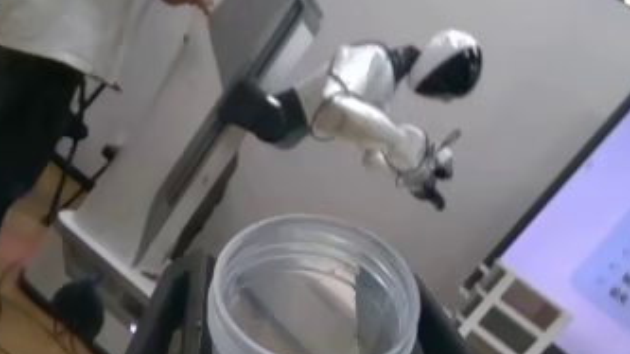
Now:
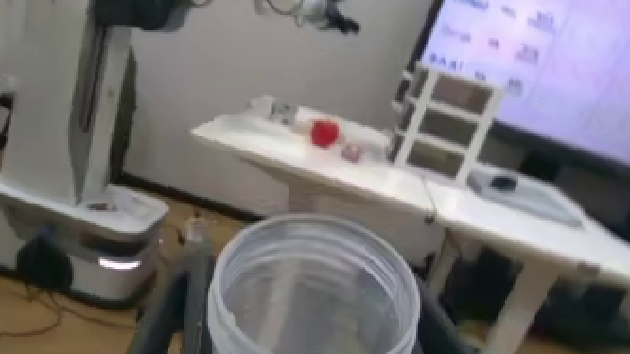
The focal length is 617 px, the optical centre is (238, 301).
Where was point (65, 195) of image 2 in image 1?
[125, 254]
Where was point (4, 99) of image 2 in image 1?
[108, 150]
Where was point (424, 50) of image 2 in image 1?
[506, 251]
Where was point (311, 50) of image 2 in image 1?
[399, 212]
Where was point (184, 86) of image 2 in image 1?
[272, 200]
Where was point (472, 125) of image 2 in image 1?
[531, 338]
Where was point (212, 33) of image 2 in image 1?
[316, 165]
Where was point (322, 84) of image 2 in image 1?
[398, 246]
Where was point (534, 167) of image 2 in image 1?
out of view
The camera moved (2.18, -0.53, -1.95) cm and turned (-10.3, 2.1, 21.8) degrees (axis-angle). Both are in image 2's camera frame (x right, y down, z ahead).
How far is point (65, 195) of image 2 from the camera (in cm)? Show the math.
Match in image 1: (125, 254)
Lens distortion: small
Corrected for the turn = (125, 254) rotated by (10.3, -2.1, -21.8) degrees = (68, 193)
Parallax in x = 68 − 65 = 3 px, too small to triangulate
Depth ≈ 199.7 cm
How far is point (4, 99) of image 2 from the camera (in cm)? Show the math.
Match in image 1: (108, 150)
Lens distortion: small
Corrected for the turn = (108, 150) rotated by (10.3, -2.1, -21.8) degrees = (5, 96)
Parallax in y = 96 − 99 = -3 px, too small to triangulate
Depth ≈ 272.7 cm
